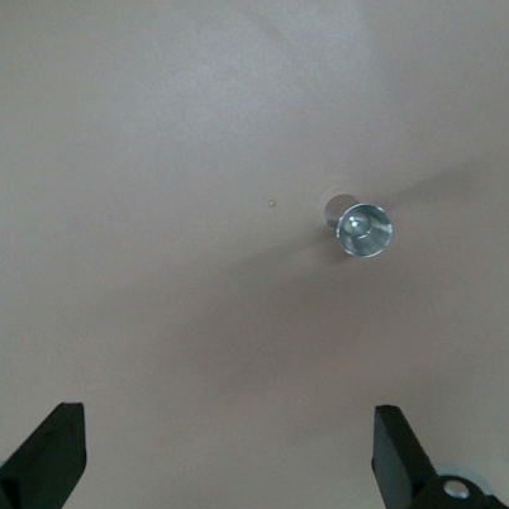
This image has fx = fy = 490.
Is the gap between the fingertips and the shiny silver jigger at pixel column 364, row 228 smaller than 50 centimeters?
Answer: Yes
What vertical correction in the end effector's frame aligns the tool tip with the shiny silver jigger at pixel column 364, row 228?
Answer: Up: 3.7 centimeters
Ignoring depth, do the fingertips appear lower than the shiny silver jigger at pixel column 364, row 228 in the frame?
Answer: Yes
